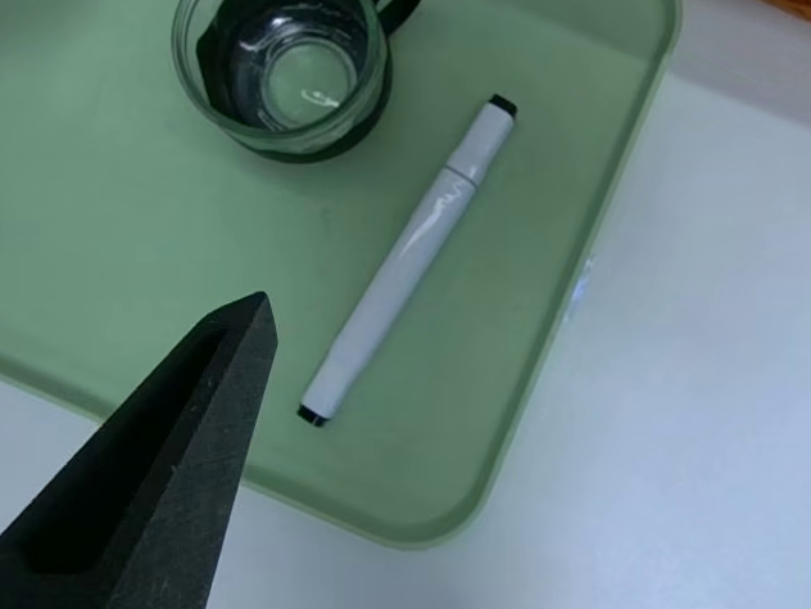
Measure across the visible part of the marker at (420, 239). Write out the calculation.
Actual size ≈ 15.1 cm
Edges: (307, 419), (508, 101)
Apparent size = sqrt((508 - 307)^2 + (419 - 101)^2) = 376 px
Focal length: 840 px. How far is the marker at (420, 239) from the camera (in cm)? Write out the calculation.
Depth = focal length * actual size / apparent size = 840 * 15.1 / 376 = 33.7 cm
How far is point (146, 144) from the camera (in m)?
0.352
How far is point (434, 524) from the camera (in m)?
0.344
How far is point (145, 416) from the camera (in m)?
0.091
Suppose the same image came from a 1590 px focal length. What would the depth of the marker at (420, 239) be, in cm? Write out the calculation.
Depth = focal length * actual size / apparent size = 1590 * 15.1 / 376 = 63.9 cm
